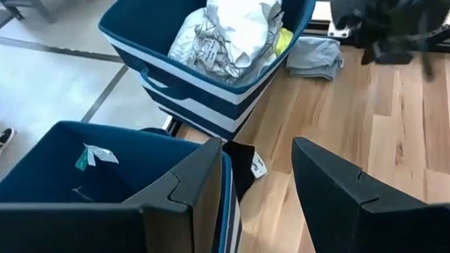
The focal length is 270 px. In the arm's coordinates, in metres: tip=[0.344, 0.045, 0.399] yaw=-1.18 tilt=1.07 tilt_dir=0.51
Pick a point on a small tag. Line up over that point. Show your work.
Small tag: pixel (91, 157)
Going straight down, the gripper lands: below the picture
Offset right in the picture ≈ -0.280 m
Offset up in the picture ≈ 0.147 m
Picture right, in the arm's axes = (cos(yaw), sin(yaw)) = (cos(-1.18), sin(-1.18)) = (0.381, -0.925)
Picture up, in the arm's axes = (-sin(yaw), cos(yaw)) = (0.925, 0.381)
Move = offset right × picture right + offset up × picture up = -0.280 × (0.381, -0.925) + 0.147 × (0.925, 0.381) = (0.029, 0.315) m
New position = tip + move = (0.344, 0.045) + (0.029, 0.315) = (0.373, 0.360) m
Length of the move = √(0.029² + 0.315²) = 0.316 m
Lined up to begin with (within 0.02 m)? 0.316 ≥ 0.02, so no
